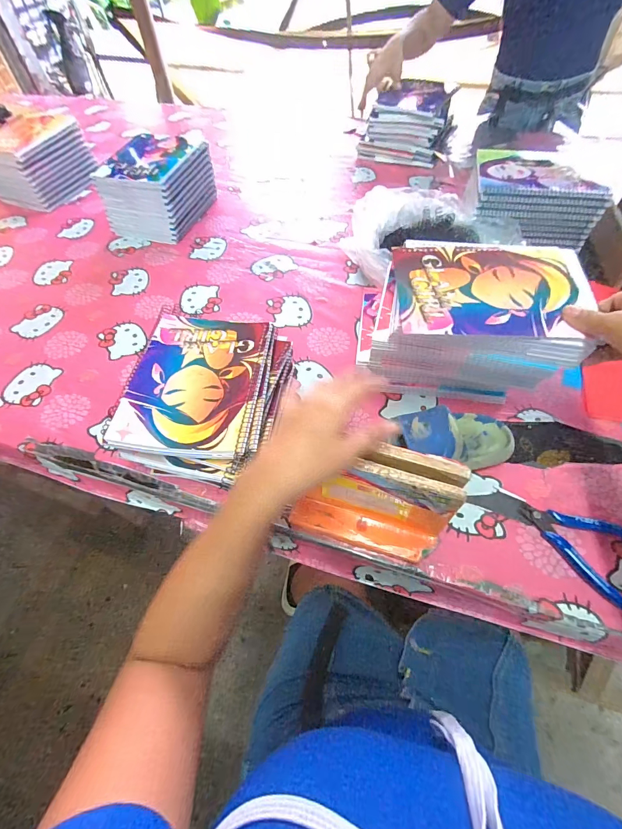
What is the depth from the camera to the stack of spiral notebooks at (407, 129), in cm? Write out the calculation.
Edge pixels: (365, 127), (454, 127)
Physical span across the view ≈ 22.0 cm
Apparent span = 454 - 365 = 89 px
Focal length ≈ 360 px
Depth = focal length × physical span / apparent span = 360 × 22.0 / 89 = 89.0 cm
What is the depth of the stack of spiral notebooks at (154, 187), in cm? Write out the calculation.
Edge pixels: (94, 186), (216, 186)
Physical span across the view ≈ 25.3 cm
Apparent span = 216 - 94 = 122 px
Depth = focal length × physical span / apparent span = 360 × 25.3 / 122 = 74.7 cm
